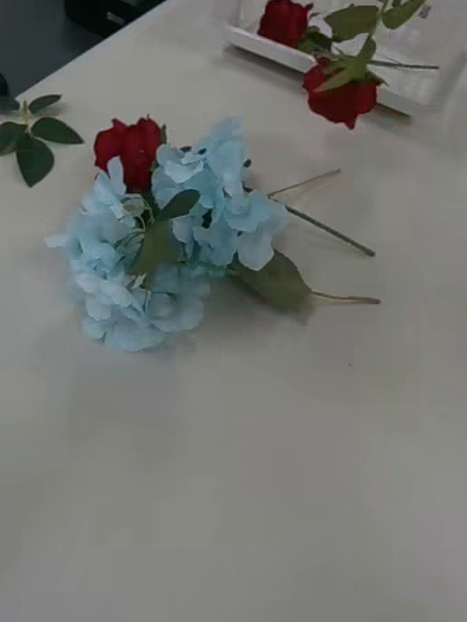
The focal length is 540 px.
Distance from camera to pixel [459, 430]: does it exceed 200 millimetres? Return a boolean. true
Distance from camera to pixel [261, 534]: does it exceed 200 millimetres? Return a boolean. true
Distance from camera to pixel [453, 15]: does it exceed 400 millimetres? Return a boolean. true
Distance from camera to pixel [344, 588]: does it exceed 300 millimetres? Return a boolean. true
